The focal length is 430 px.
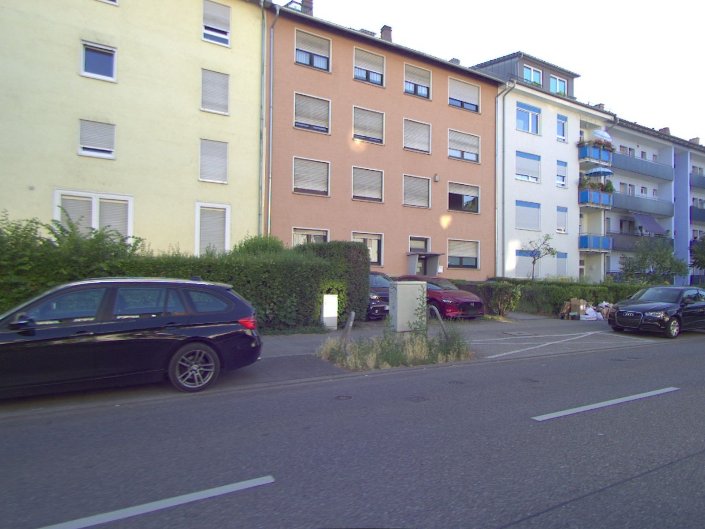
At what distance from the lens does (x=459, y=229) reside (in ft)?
77.2

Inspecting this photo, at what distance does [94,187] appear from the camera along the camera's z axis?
1566cm

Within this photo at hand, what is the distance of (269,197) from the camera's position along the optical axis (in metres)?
18.6

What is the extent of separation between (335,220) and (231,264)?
10.1 metres

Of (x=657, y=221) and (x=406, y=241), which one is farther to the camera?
(x=657, y=221)

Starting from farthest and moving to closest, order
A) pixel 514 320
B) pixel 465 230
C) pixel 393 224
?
pixel 465 230 → pixel 393 224 → pixel 514 320

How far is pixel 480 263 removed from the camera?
2431 cm

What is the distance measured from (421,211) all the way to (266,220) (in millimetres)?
8252

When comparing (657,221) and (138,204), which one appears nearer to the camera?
(138,204)

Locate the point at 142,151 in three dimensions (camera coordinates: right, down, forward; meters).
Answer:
(-7.73, -4.00, 16.37)

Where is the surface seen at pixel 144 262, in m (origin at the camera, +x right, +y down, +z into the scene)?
(-4.51, -0.04, 9.62)

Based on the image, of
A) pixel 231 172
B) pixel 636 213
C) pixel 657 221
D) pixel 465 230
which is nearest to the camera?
pixel 231 172

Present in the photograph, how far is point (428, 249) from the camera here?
21.4m

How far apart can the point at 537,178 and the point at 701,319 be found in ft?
51.5

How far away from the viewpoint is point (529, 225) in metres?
26.2

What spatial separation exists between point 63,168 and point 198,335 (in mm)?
12644

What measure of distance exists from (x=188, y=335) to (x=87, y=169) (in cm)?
1251

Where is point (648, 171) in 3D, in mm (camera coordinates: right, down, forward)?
(22958, -6955, 32823)

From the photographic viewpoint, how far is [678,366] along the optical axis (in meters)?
7.12

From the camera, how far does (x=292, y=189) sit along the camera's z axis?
1908 centimetres

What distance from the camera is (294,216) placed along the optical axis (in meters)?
19.1

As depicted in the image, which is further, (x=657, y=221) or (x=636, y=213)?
(x=657, y=221)

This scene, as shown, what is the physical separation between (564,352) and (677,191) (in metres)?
36.5
